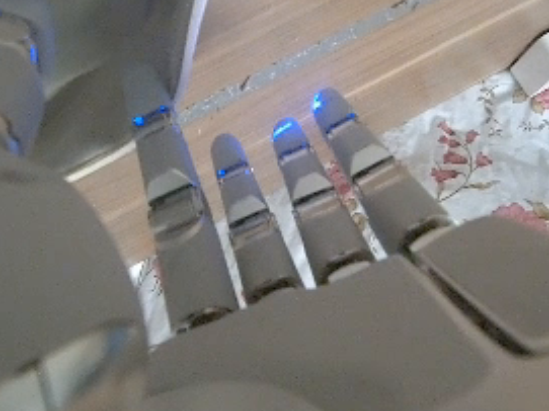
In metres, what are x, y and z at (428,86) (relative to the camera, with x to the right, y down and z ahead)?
(0.159, -0.115, 0.470)

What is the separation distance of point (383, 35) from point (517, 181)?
11.53 inches

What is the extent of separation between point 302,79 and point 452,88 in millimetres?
280

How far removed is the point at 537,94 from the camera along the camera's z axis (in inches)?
21.55

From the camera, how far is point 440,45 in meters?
0.383

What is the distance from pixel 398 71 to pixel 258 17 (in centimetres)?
19.7

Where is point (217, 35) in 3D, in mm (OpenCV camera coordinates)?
(-29, -78, 222)

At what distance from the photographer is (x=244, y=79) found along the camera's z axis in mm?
274

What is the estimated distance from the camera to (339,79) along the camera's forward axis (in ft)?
1.128

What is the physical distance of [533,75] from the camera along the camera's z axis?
0.532 metres

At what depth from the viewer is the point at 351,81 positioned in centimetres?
35.9

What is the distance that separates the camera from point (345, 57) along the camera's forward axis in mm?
314

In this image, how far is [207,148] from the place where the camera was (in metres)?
0.333

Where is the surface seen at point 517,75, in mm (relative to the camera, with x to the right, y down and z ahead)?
(294, -146, 552)

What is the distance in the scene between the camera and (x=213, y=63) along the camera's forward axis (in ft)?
0.794
